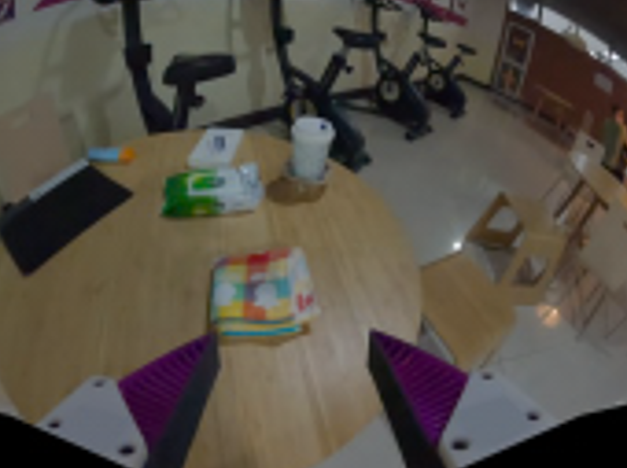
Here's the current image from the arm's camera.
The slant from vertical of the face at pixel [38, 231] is 85°.
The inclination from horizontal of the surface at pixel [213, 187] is 5°.
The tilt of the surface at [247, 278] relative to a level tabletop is 12°.
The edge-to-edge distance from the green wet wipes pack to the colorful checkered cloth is 15.7 cm.
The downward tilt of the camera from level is 43°.
